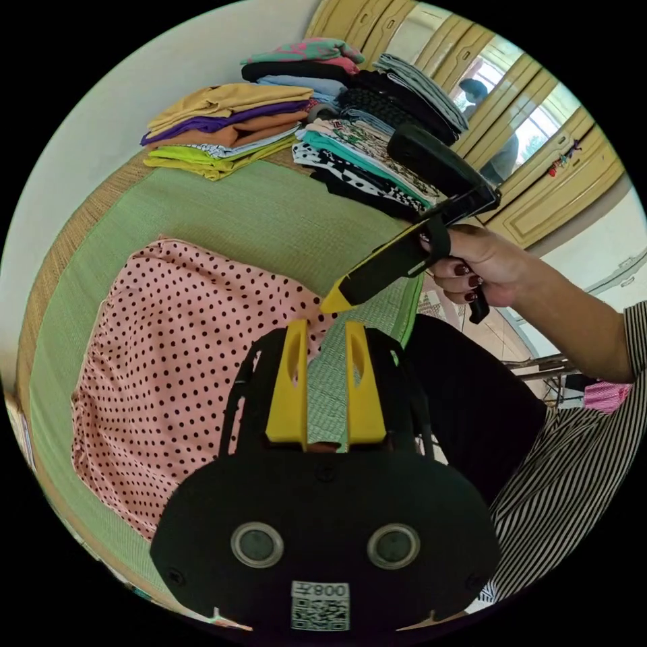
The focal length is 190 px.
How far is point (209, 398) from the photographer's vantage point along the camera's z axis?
0.19 meters

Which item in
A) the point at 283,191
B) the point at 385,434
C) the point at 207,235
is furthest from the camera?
the point at 283,191

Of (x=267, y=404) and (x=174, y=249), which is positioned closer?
(x=267, y=404)

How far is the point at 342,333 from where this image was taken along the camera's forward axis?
25.1 cm

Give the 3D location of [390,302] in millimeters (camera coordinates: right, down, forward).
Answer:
(98, -43, 281)

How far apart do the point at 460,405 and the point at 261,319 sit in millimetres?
299

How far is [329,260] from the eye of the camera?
284mm

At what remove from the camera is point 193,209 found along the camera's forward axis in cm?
26.1

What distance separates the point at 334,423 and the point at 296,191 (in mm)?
419

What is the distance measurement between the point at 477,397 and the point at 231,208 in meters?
0.51

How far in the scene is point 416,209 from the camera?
0.34m

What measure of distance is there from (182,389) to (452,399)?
1.185 ft

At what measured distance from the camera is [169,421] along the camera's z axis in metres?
0.17

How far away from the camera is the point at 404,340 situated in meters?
0.26

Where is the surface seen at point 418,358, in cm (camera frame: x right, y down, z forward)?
(13.2, 4.1, 25.3)

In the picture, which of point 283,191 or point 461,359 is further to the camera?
point 283,191

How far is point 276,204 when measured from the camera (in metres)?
0.30

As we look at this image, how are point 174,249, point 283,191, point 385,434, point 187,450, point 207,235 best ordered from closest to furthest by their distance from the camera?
point 385,434
point 187,450
point 174,249
point 207,235
point 283,191

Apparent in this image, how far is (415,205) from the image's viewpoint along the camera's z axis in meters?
0.33

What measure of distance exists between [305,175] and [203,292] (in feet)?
1.14

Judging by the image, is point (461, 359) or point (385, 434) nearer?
point (385, 434)

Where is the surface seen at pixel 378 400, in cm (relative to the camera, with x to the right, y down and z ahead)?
(2.2, 3.0, 7.4)

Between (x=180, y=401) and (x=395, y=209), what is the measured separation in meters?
0.51
